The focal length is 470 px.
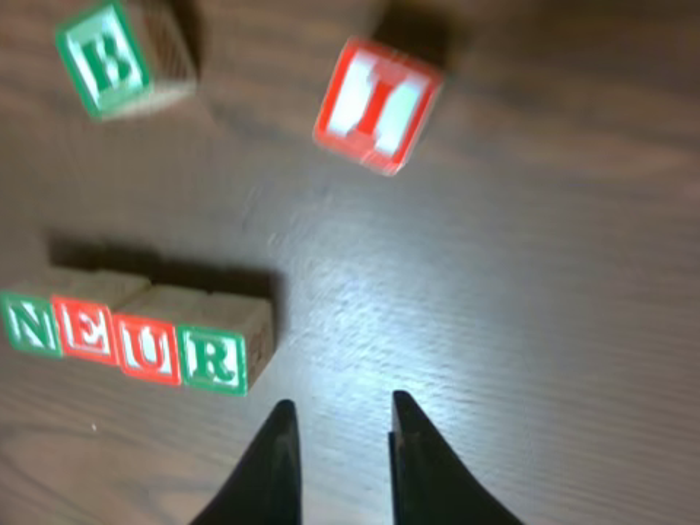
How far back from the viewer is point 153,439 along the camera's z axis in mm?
259

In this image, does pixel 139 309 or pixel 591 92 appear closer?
pixel 591 92

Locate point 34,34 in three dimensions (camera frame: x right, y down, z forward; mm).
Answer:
(-131, -95, 188)

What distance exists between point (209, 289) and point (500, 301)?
126 mm

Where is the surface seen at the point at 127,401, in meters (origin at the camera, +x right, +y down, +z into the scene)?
(-0.122, 0.076, 0.253)

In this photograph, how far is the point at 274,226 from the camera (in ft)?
0.640

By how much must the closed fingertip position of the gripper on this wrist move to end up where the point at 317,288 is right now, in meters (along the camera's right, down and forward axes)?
(-0.010, -0.024, 0.106)

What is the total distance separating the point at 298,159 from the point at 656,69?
12.1cm

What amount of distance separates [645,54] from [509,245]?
0.072 meters

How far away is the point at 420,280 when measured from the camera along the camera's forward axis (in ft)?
0.620

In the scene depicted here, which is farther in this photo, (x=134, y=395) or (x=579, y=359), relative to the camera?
(x=134, y=395)

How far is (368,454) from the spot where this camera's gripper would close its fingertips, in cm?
14.4

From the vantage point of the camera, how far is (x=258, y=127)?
181 mm

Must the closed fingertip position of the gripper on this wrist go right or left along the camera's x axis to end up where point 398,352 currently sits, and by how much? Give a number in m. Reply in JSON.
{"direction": "right", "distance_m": 0.025}

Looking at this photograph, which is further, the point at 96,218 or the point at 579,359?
the point at 96,218

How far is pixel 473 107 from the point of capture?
0.531ft

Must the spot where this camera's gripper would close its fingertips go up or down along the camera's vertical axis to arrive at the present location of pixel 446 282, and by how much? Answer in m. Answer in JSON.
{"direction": "up", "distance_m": 0.027}

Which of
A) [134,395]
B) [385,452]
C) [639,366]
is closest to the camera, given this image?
[639,366]

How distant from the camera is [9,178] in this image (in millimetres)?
218

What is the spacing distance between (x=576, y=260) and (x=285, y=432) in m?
0.136

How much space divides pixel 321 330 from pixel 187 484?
13.9 cm

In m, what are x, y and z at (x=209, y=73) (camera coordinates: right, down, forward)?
(-0.054, -0.072, 0.178)

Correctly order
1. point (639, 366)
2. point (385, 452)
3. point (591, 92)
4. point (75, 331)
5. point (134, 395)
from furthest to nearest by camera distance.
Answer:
point (134, 395) > point (385, 452) > point (75, 331) > point (639, 366) > point (591, 92)

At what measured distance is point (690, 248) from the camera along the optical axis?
16.3cm

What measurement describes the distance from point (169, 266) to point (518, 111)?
158 millimetres

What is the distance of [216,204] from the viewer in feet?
0.648

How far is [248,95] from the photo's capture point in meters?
0.178
